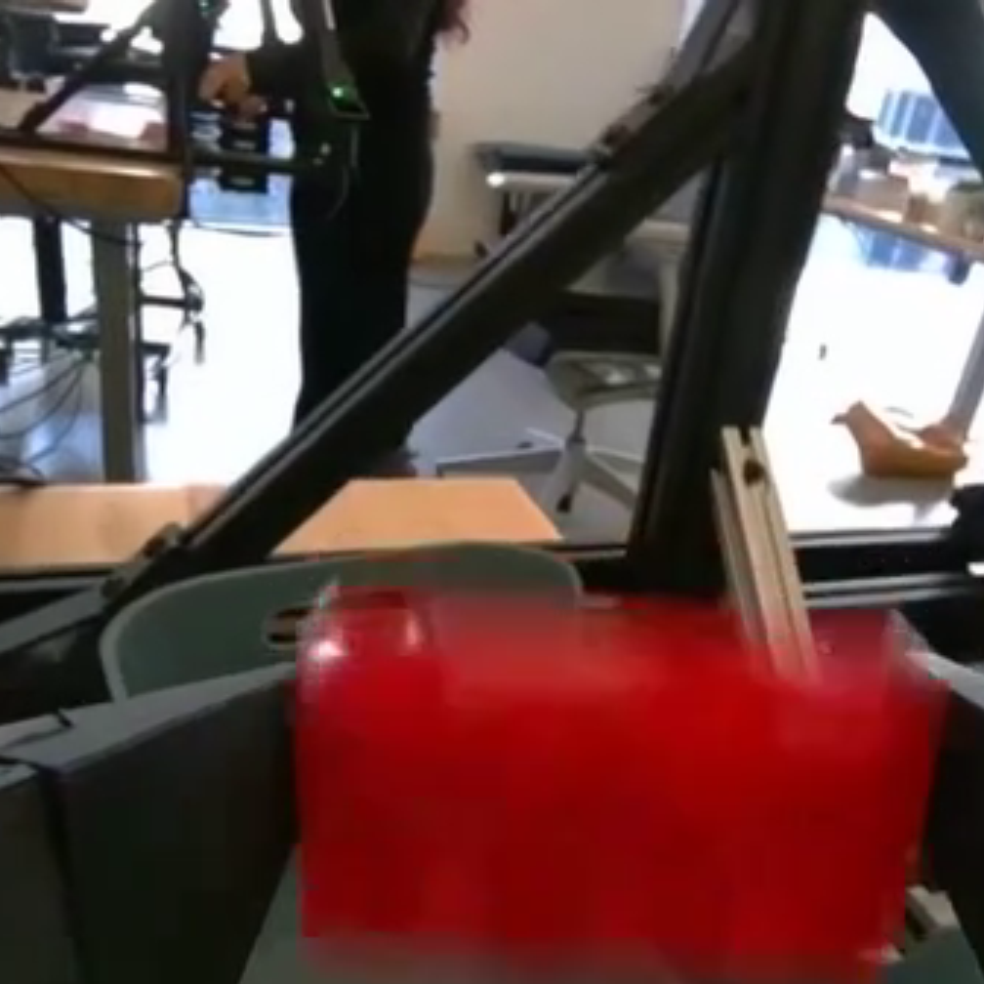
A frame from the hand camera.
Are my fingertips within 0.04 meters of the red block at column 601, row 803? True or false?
True

